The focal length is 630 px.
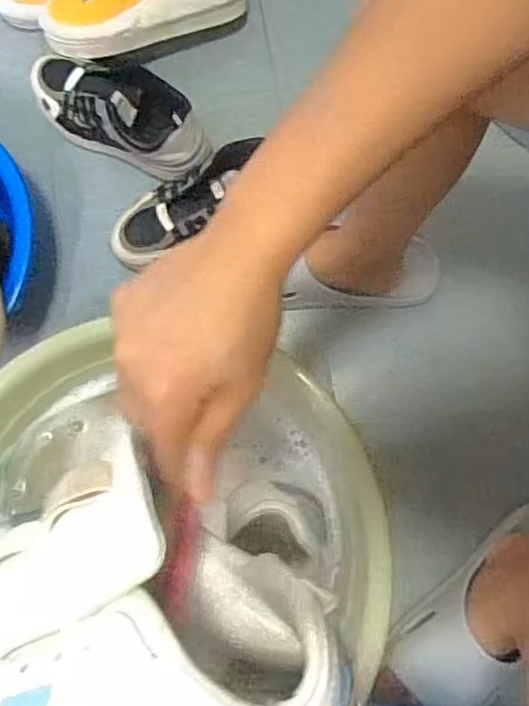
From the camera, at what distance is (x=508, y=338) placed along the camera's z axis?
72.5 centimetres

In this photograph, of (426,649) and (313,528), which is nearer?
(313,528)

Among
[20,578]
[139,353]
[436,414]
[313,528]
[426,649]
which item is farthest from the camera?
[436,414]

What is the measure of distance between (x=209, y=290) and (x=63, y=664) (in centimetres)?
15.2

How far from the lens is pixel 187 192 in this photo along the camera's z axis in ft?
2.312

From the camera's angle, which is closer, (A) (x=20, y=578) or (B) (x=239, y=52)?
(A) (x=20, y=578)

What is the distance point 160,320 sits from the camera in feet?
0.983

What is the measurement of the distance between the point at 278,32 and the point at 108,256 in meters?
0.373

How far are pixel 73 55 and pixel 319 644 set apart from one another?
0.723 m

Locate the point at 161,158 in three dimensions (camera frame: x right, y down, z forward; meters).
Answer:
(-0.119, -0.227, 0.712)

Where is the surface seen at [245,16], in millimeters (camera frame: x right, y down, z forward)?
(-25, -434, 763)

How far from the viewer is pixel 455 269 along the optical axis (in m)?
0.721

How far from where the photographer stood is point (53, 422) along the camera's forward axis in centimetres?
64.4

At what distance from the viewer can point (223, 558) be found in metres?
0.313

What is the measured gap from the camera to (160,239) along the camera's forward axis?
701 mm

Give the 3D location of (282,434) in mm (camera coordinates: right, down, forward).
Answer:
(19, 74, 635)

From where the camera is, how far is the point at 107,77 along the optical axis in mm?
709

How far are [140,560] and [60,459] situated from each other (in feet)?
1.445

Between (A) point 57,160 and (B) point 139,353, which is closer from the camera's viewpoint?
(B) point 139,353

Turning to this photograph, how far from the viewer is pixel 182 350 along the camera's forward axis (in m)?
0.295

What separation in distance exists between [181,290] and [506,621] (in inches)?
18.17

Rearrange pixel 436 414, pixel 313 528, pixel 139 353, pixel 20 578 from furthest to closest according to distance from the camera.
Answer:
pixel 436 414, pixel 313 528, pixel 139 353, pixel 20 578

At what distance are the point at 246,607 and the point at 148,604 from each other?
86 mm
